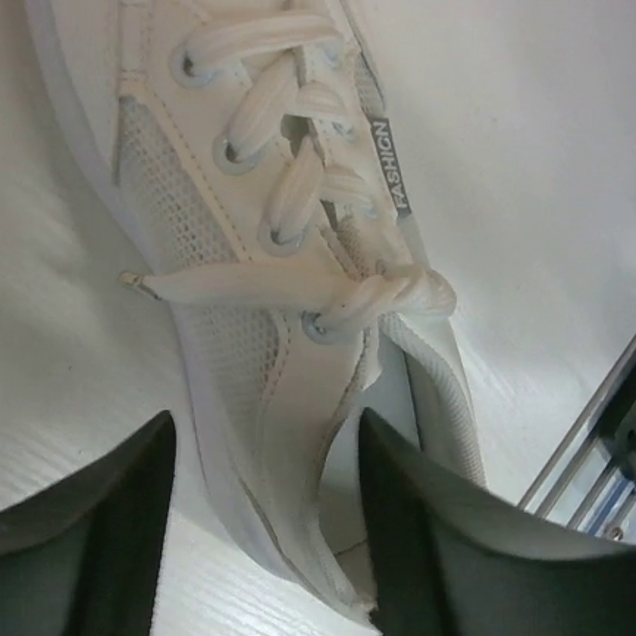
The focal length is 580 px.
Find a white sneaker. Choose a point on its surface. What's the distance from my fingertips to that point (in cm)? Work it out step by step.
Where the fingertips would meet: at (261, 422), depth ≈ 14.9 cm
White sneaker: at (222, 116), depth ≈ 11.8 cm
Forward = object depth − fingertip depth = 11.8 − 14.9 = -3.1 cm
Right of the fingertips ≈ -0.8 cm
Down from the fingertips ≈ -6.7 cm
Straight-line distance = √(forward² + right² + down²) = √((-3.1)² + (-0.8)² + (-6.7)²) = 7.4 cm
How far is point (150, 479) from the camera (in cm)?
11.5
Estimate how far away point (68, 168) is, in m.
0.161
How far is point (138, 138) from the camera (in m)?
0.122
